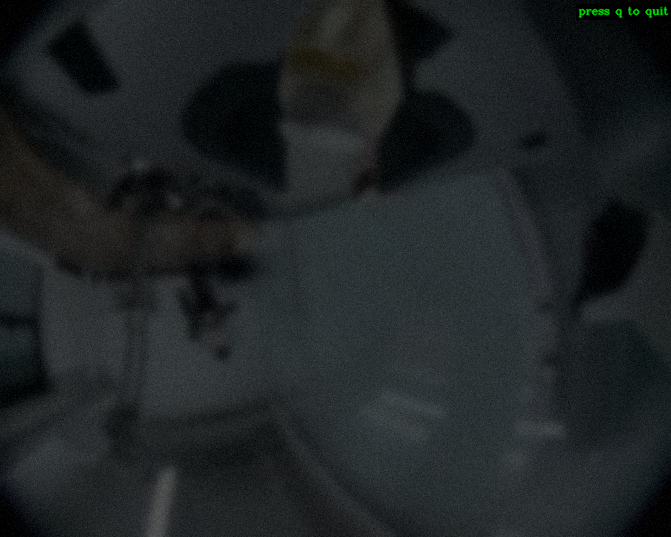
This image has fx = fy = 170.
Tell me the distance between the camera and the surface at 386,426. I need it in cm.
49.3 cm

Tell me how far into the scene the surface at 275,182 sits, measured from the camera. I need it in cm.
8.6 cm

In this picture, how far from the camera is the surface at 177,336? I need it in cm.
220.6 cm

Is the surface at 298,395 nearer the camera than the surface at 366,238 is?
no

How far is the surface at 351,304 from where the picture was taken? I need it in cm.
66.6 cm

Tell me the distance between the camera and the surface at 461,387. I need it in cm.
31.6 cm

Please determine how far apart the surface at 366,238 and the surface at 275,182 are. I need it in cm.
53.0 cm

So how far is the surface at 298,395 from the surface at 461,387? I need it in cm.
130.7 cm

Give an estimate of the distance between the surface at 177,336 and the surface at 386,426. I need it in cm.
340.9 cm

